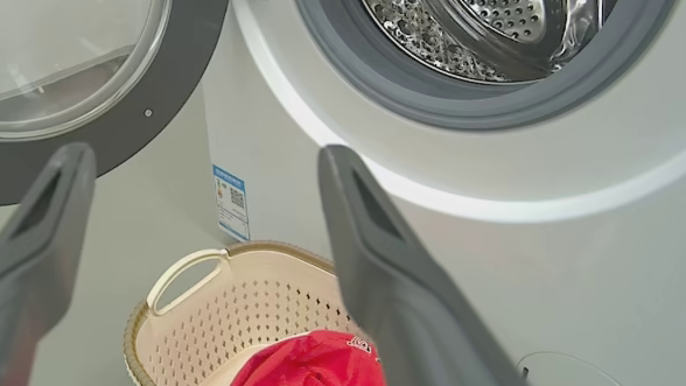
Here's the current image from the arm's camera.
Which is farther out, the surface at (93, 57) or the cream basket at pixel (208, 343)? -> The cream basket at pixel (208, 343).
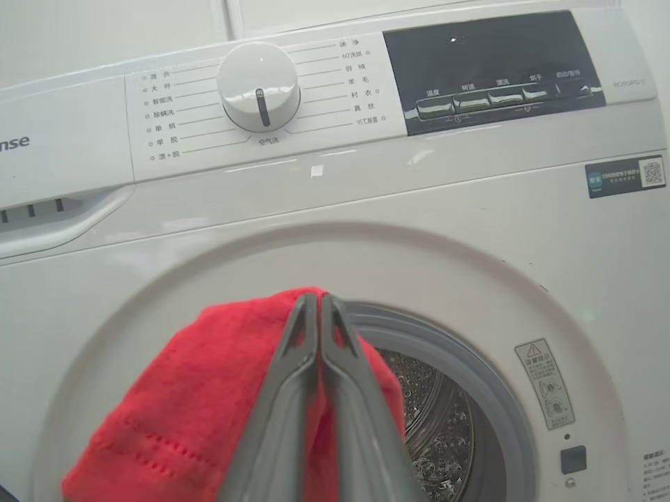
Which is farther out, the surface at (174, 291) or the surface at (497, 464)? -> The surface at (497, 464).
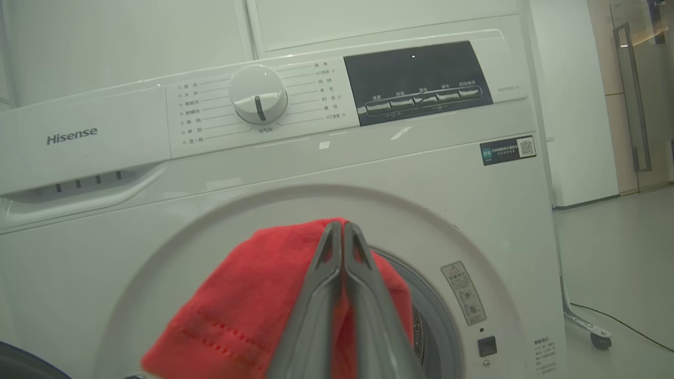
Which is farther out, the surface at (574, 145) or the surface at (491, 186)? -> The surface at (574, 145).
